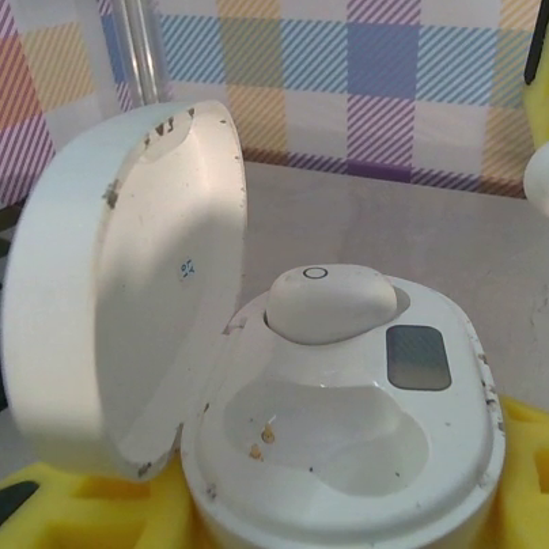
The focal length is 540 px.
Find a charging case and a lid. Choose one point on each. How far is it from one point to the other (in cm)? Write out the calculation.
Charging case: at (453, 434), depth ≈ 6.0 cm
Lid: at (120, 291), depth ≈ 6.2 cm
Difference across the image ≈ 4.1 cm
Depth difference = 6.2 - 6.0 = 0.2 cm
Total distance = √(difference across the image² + depth difference²) = √(4.1² + 0.2²) = 4.1 cm
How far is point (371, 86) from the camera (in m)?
0.665
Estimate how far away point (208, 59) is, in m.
0.721
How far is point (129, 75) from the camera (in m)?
0.731
